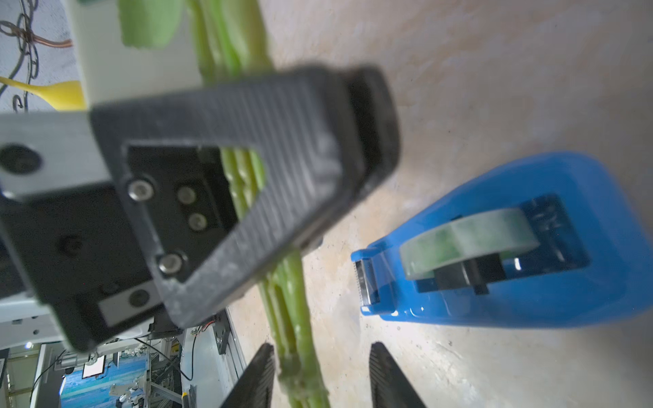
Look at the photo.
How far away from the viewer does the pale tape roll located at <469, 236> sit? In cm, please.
7.9
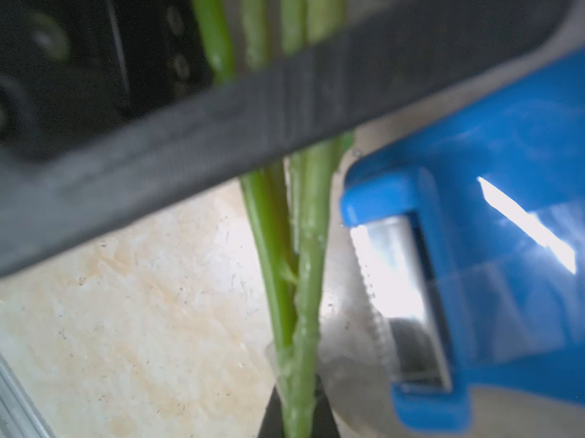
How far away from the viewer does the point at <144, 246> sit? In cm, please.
13.0
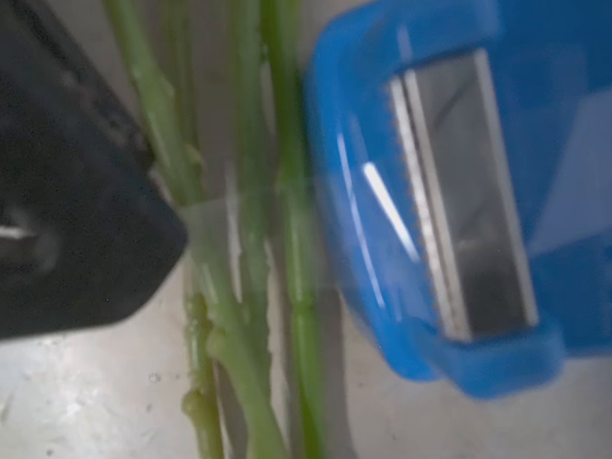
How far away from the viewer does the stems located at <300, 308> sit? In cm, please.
8.4
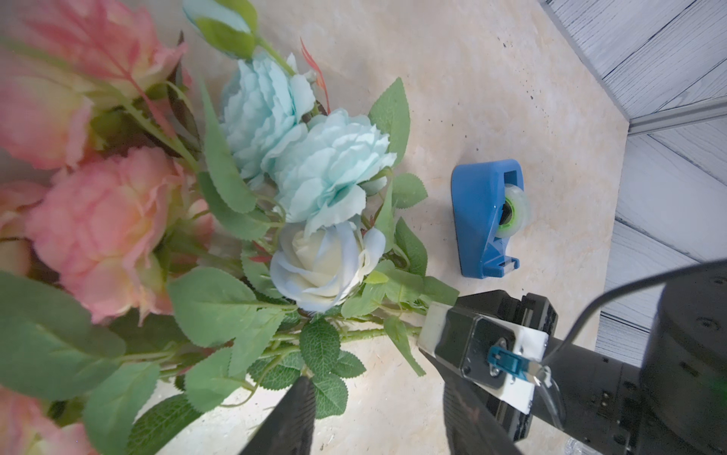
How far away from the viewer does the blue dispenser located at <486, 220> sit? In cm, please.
24.9
